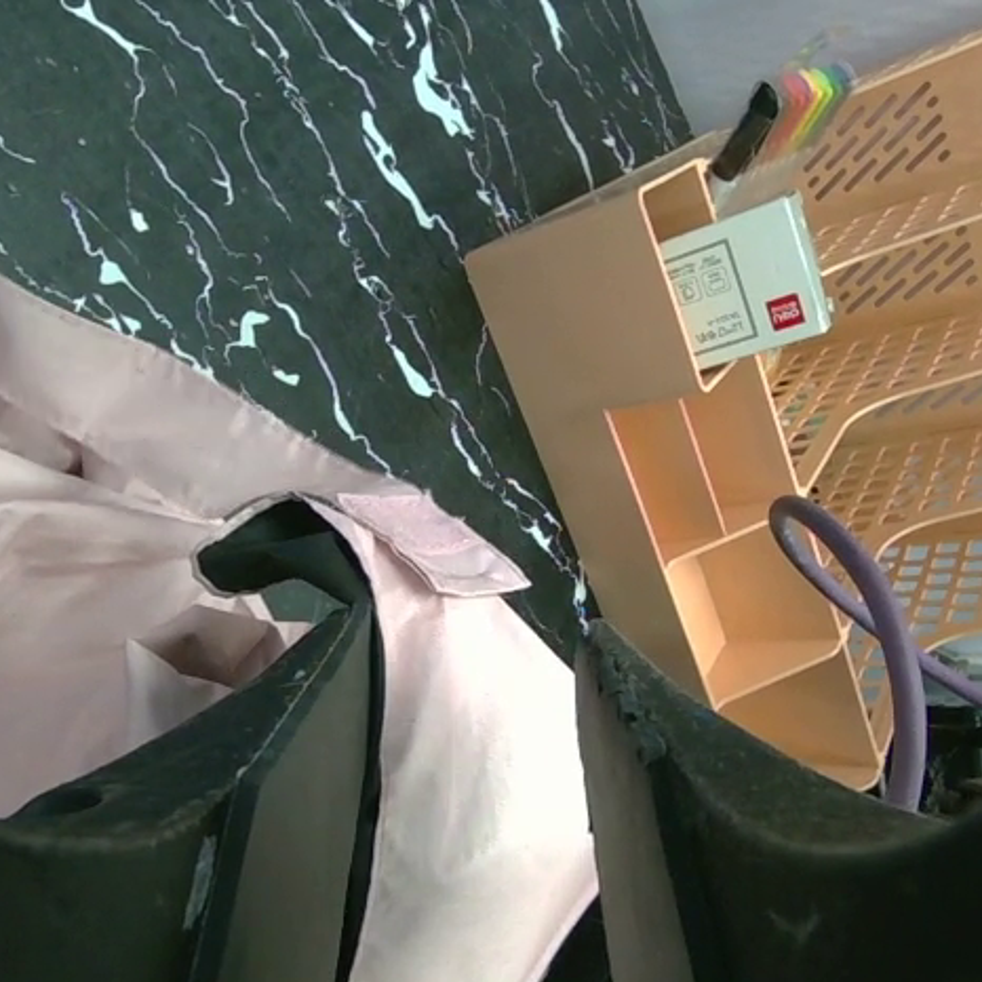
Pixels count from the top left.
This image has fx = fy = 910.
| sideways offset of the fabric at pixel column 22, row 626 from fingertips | left: 4 inches |
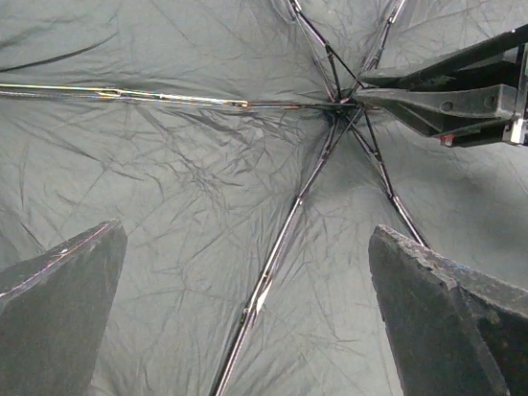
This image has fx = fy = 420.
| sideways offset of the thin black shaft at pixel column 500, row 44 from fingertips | right: 7 inches |
